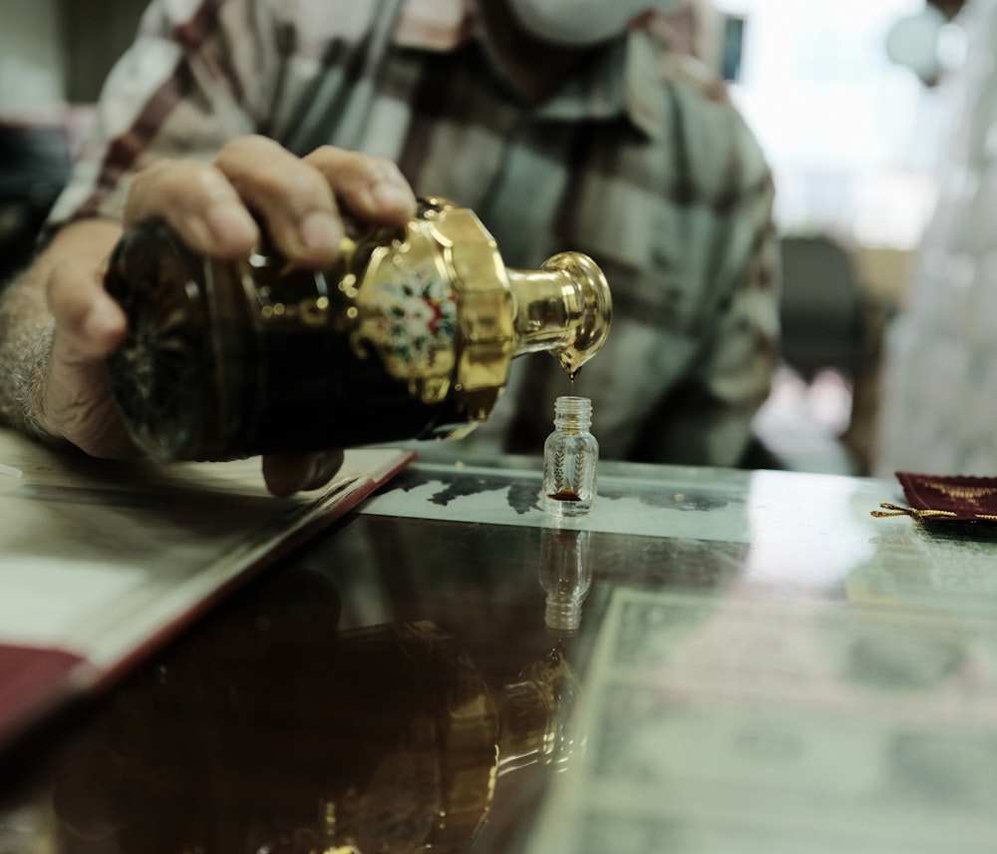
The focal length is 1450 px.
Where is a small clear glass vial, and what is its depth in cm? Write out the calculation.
Location: (570, 459)
Endpoints: (566, 515), (574, 397)
Apparent size = sqrt((574 - 566)**2 + (515 - 397)**2) = 118 px
Actual size ~ 3.3 cm
Distance from the camera = focal length * actual size / apparent size = 1450 * 3.3 / 118 = 40.6 cm
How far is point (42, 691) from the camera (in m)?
0.255
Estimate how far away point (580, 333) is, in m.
0.354
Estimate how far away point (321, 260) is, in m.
0.299
